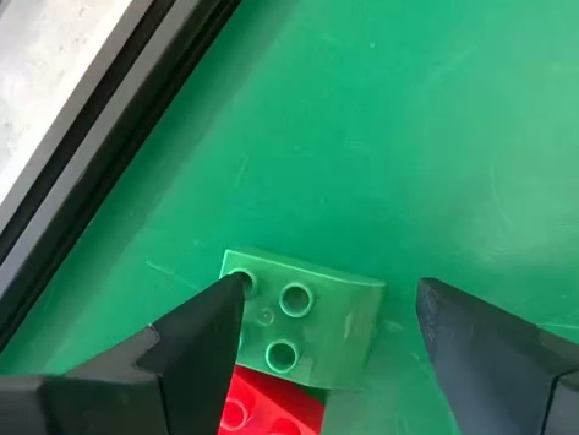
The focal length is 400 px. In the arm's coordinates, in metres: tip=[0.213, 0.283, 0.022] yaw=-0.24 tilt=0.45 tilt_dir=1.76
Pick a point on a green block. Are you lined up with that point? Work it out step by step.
Green block: at (298, 321)
Where the gripper would land: (331, 294)
Offset right in the picture ≈ -0.009 m
Offset up in the picture ≈ -0.007 m
Picture right, in the arm's axes = (cos(yaw), sin(yaw)) = (cos(-0.24), sin(-0.24)) = (0.971, -0.238)
Picture up, in the arm's axes = (-sin(yaw), cos(yaw)) = (0.238, 0.971)
Move = offset right × picture right + offset up × picture up = -0.009 × (0.971, -0.238) + (-0.007) × (0.238, 0.971) = (-0.010, -0.005) m
Target = tip + move = (0.213, 0.283) + (-0.010, -0.005) = (0.203, 0.278) m
Distance to move = √((-0.010)² + (-0.005)²) = 0.011 m
Lined up (within 0.02 m)? 0.011 < 0.02, so yes
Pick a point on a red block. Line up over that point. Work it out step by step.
Red block: at (266, 414)
Where the gripper would land: (331, 294)
Offset right in the picture ≈ -0.018 m
Offset up in the picture ≈ -0.034 m
Picture right, in the arm's axes = (cos(yaw), sin(yaw)) = (cos(-0.24), sin(-0.24)) = (0.971, -0.238)
Picture up, in the arm's axes = (-sin(yaw), cos(yaw)) = (0.238, 0.971)
Move = offset right × picture right + offset up × picture up = -0.018 × (0.971, -0.238) + (-0.034) × (0.238, 0.971) = (-0.026, -0.029) m
Target = tip + move = (0.213, 0.283) + (-0.026, -0.029) = (0.187, 0.254) m
Distance to move = √((-0.026)² + (-0.029)²) = 0.039 m
Lined up before moving (within 0.02 m)? 0.039 ≥ 0.02, so no
